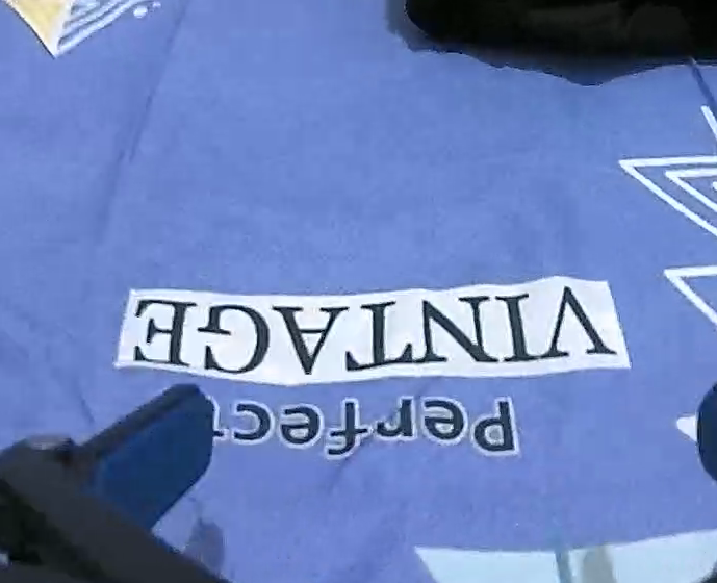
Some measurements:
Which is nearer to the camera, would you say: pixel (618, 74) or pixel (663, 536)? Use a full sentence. Of pixel (618, 74) and pixel (663, 536), nearest the camera position is pixel (663, 536).
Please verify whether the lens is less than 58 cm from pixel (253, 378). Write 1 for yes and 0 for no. 1
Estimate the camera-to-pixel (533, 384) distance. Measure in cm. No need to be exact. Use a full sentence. Pixel (533, 384) has a depth from the camera of 24 cm.
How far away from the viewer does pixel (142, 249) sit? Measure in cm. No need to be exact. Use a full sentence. Pixel (142, 249) sits 28 cm from the camera.
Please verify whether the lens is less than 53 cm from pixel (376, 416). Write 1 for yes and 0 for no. 1
